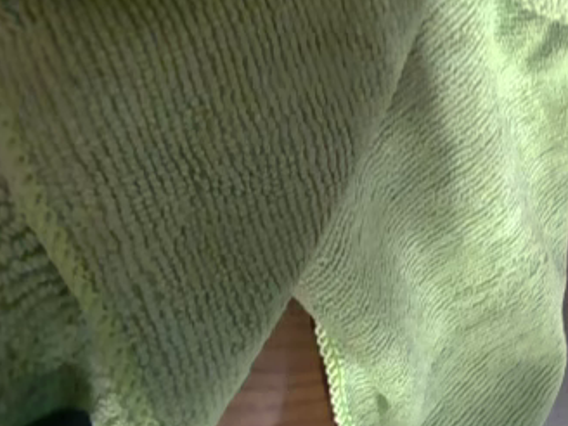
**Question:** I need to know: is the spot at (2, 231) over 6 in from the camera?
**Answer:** No.

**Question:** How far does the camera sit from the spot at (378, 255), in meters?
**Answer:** Approx. 0.15 m.

